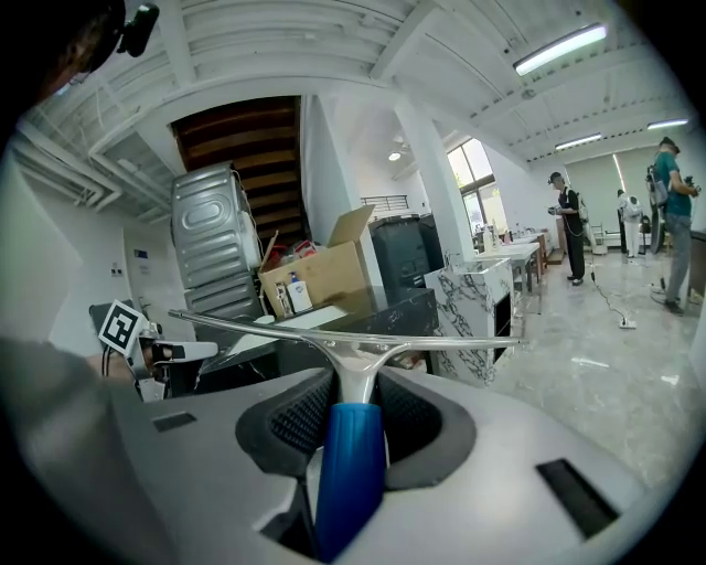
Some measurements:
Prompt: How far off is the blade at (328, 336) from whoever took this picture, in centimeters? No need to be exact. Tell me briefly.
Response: Looks like 13cm.

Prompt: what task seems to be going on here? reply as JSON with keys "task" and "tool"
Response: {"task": "wiping or cleaning a surface", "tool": "squeegee"}

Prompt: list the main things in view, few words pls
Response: squeegee, gripper, cardboard box, pump bottle, counters, stairs, people

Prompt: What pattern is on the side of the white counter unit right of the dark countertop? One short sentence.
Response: It has a white marble look with dark grey veins.

